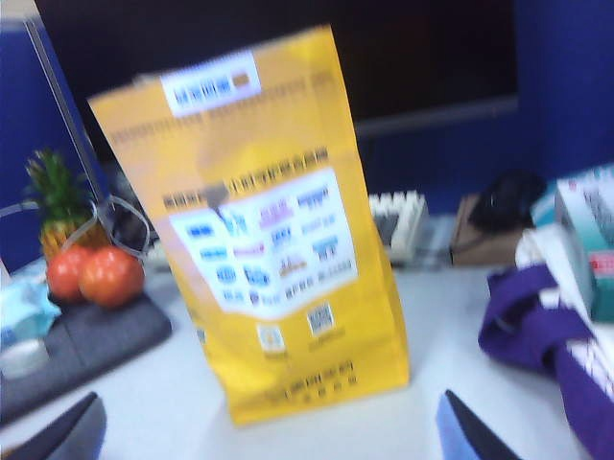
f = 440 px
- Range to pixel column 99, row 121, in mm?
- 254 millimeters
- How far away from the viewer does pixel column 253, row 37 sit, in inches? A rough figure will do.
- 21 inches
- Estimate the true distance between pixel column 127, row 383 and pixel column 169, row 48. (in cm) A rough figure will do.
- 42 centimeters
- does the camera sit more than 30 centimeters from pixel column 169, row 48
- yes
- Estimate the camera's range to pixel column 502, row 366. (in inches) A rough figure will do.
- 14 inches
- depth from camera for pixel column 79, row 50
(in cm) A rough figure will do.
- 63 centimeters
